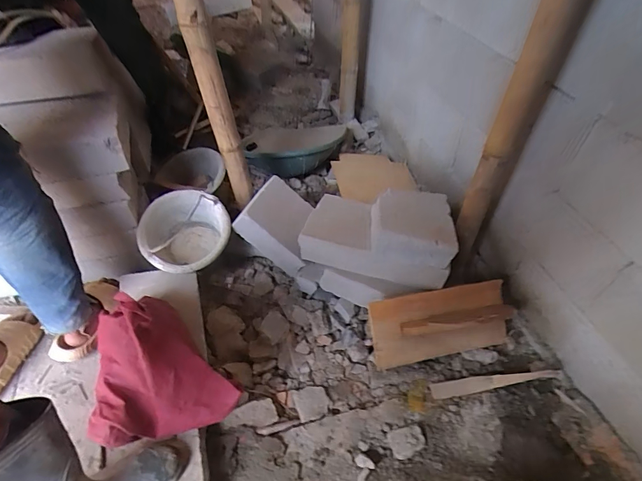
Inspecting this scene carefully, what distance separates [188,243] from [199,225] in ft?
0.24

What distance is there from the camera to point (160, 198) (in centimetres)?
124.3

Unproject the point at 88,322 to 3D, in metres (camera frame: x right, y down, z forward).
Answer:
(-0.611, 0.216, 1.023)

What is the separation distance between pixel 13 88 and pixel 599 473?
1.65 m

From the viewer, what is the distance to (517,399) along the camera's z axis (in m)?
1.01

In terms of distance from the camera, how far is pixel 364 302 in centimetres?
116.8

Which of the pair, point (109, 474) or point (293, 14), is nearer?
point (109, 474)

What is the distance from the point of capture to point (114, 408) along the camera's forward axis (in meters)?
0.84

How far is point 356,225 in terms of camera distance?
43.22 inches

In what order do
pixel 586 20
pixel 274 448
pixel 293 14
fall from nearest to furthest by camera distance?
pixel 586 20 < pixel 274 448 < pixel 293 14

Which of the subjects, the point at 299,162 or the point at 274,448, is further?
the point at 299,162

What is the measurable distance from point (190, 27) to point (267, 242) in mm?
578

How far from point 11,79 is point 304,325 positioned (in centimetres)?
97.1

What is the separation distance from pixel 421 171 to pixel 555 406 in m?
0.88

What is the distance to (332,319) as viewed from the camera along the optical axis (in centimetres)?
121.4

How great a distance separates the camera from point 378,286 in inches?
44.89

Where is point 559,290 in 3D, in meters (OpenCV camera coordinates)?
(0.604, 0.128, 0.979)

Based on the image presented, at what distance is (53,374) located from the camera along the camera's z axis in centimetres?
95.1

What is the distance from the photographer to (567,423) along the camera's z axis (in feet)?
3.20

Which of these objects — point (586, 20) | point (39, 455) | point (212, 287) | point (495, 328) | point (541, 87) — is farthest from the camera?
point (212, 287)

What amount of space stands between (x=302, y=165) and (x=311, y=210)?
1.109 feet

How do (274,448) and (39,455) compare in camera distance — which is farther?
(274,448)

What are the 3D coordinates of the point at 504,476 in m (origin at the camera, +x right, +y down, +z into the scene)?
(0.422, 0.545, 0.889)
